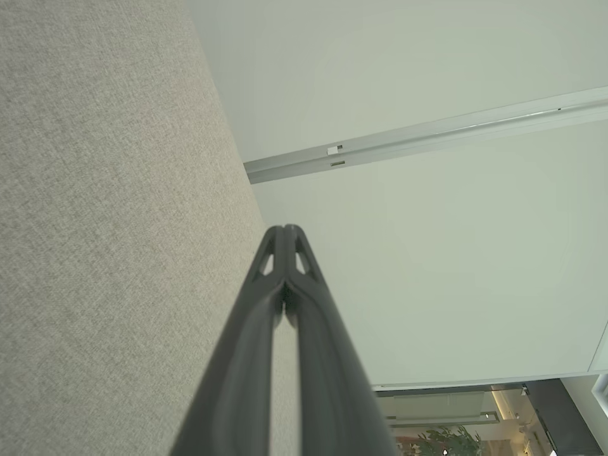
[INFO] the spot at pixel [481, 200] z-depth: 779 millimeters.
[INFO] z offset the spot at pixel [484, 45] from the spot at pixel [25, 18]: 468 millimeters.
[INFO] the spot at pixel [25, 18] ↔ the spot at pixel [169, 236] distance: 153 millimeters.
[INFO] the spot at pixel [474, 341] range from camera: 1050 millimeters.
[INFO] the spot at pixel [96, 429] distance to camera: 153 millimeters.
[INFO] camera-to-spot at pixel [173, 197] distance: 240 millimeters.
